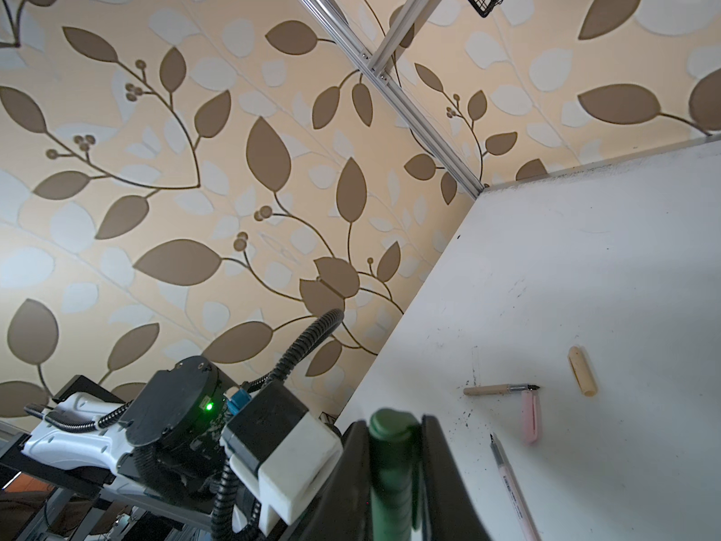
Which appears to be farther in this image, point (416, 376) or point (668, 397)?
point (416, 376)

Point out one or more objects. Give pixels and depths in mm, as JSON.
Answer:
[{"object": "pink pen", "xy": [512, 487], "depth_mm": 332}, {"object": "tan pen", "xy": [499, 389], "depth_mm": 413}, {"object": "pink cap", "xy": [530, 417], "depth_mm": 358}, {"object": "bench", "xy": [653, 235], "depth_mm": 357}, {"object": "tan cap", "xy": [582, 372], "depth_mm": 332}]

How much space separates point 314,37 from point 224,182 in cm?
39.5

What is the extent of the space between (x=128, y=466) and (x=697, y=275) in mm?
594

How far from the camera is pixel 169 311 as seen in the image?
2.310 feet

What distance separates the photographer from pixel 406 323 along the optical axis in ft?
2.441

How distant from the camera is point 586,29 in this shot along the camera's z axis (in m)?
0.391

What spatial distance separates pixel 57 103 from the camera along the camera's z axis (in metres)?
0.621

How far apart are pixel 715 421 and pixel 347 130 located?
0.787 metres

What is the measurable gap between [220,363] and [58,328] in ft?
0.941

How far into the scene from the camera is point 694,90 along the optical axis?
0.356m

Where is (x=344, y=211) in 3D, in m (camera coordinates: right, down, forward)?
(-0.034, -0.144, 0.791)

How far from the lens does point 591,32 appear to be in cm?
39.0

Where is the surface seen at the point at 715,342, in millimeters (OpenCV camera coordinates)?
(340, 65, 253)

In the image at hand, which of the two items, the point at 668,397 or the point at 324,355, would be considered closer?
the point at 668,397

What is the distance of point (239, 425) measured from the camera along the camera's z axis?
146mm

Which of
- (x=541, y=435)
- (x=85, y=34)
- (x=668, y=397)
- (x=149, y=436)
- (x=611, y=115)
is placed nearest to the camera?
(x=149, y=436)

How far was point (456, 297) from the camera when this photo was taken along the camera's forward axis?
24.91 inches
